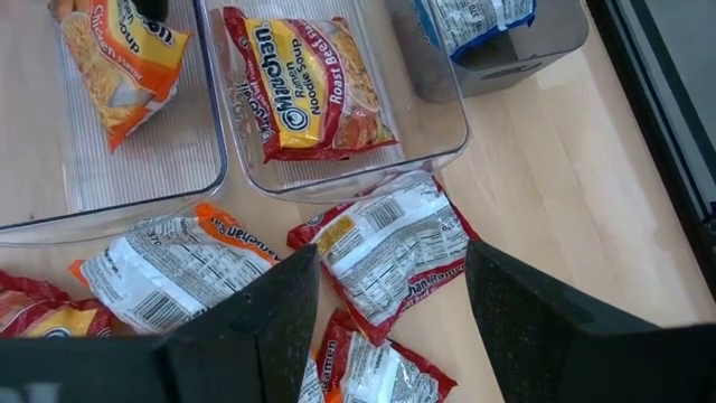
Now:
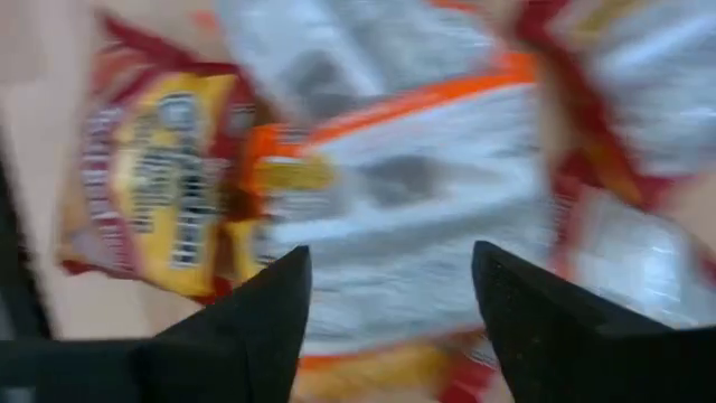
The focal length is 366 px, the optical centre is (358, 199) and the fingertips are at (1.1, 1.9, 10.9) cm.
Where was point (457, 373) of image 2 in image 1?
out of view
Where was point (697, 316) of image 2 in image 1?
out of view
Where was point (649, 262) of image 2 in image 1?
[386, 378]
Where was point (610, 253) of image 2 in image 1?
[363, 376]
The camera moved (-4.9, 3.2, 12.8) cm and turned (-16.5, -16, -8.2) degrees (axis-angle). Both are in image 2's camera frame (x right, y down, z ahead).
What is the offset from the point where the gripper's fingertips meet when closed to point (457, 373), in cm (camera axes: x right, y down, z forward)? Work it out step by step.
In image 1: out of view, so can't triangulate
Depth: about 17.1 cm
Right of the camera = (x - centre x) * depth / focal length = (457 - 358) * 17.1 / 366 = 4.6 cm
Down from the camera = (y - centre y) * depth / focal length = (373 - 199) * 17.1 / 366 = 8.1 cm
Offset = (right, down, depth) - fingertips = (4.6, 8.1, 17.1) - (1.1, 1.9, 10.9) = (3.5, 6.2, 6.2) cm
Between the fingers? no
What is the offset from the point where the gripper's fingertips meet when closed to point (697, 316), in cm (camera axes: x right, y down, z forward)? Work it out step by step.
In image 1: out of view, so can't triangulate
Depth: about 16.9 cm
Right of the camera: about 15.9 cm
Down from the camera: about 5.5 cm
Offset = (right, down, depth) - fingertips = (15.9, 5.5, 16.9) - (1.1, 1.9, 10.9) = (14.8, 3.6, 6.0) cm
Between the fingers? no
